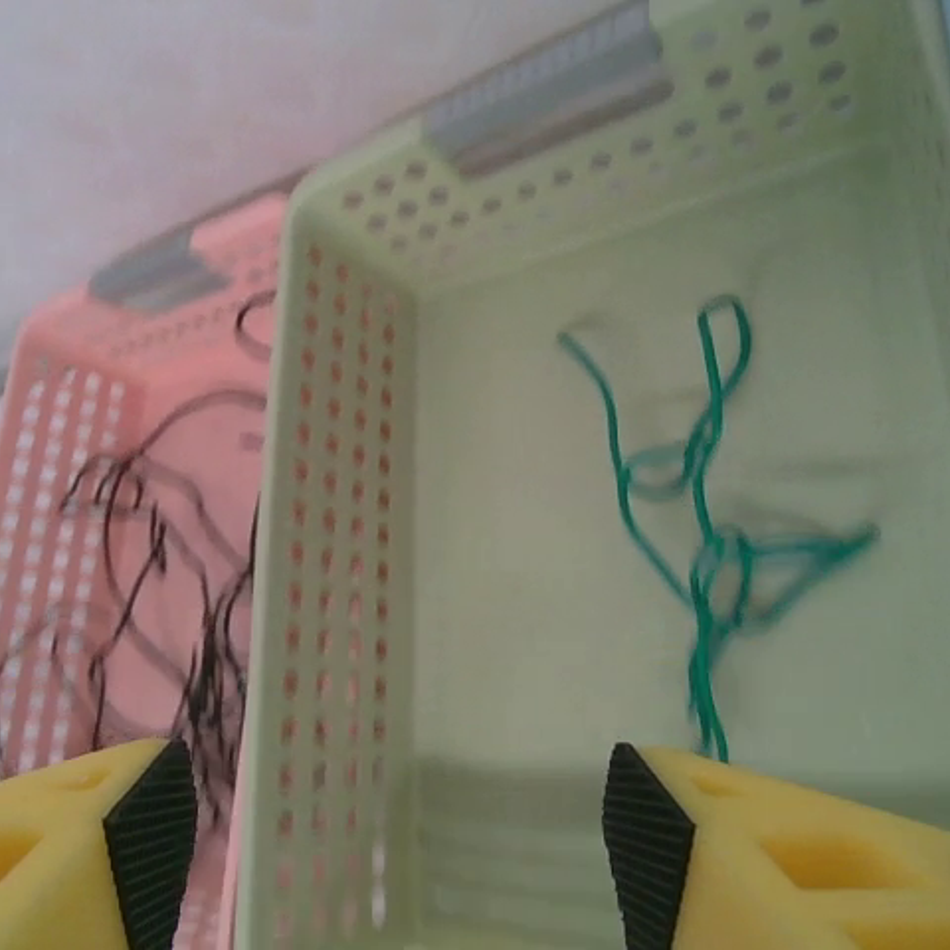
Q1. Suppose the robot wants the pink basket at (99, 375) dead centre in its view. Should it rotate the camera left or right?
A1. left

Q2. Should the camera pan left to bring the pink basket at (99, 375) to the centre of the shot?
A2. yes

